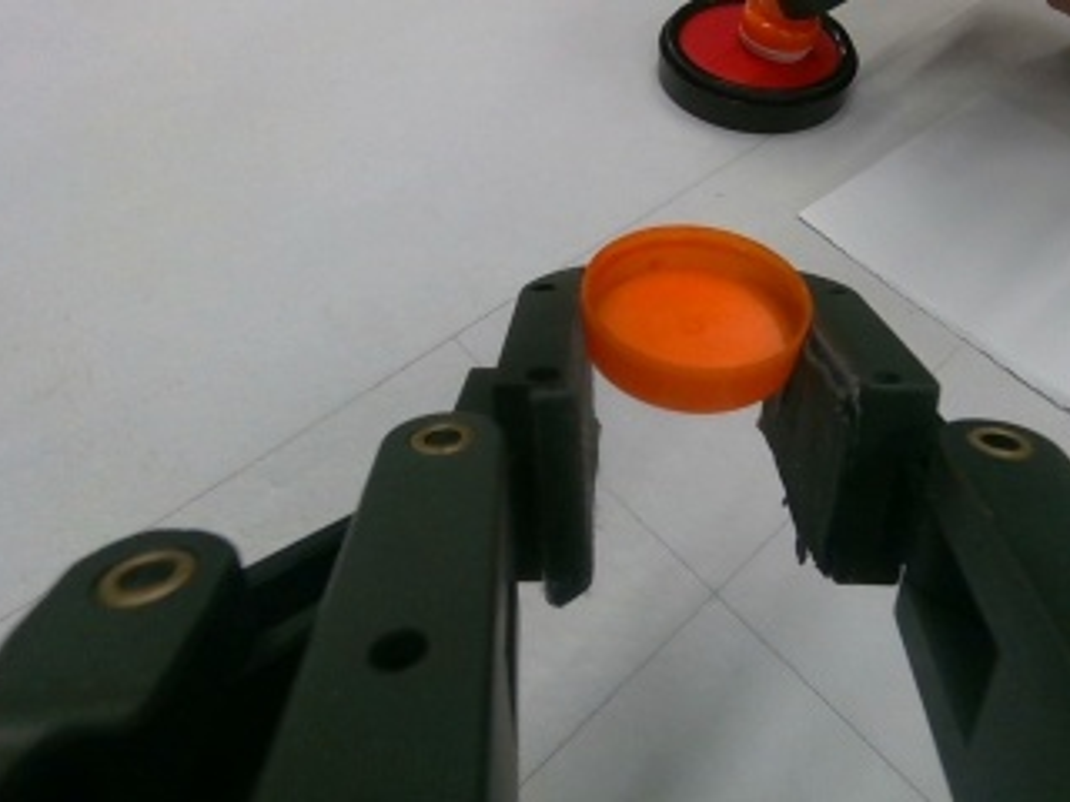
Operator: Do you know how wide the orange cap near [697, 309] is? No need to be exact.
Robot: 32 mm
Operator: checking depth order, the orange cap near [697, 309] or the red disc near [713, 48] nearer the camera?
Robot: the orange cap
